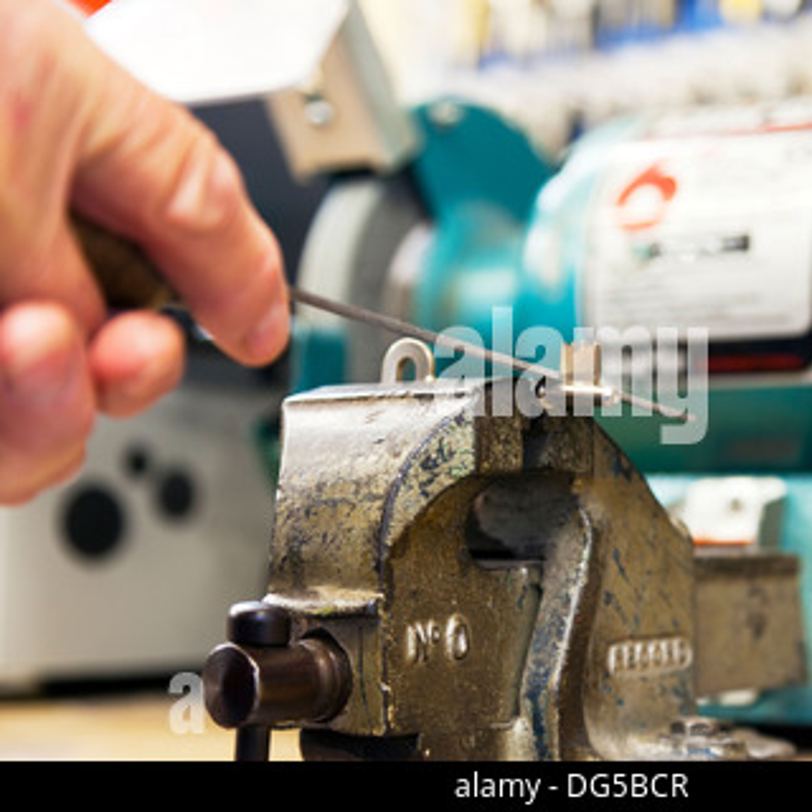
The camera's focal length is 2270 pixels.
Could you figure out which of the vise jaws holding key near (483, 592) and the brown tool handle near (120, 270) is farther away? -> The more distant is the vise jaws holding key.
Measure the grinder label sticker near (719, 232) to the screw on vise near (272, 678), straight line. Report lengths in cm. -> Roughly 33.3 cm in a straight line.
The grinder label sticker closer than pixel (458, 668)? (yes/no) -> No.
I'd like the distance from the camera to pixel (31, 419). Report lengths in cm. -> I'd say 40.6 cm.
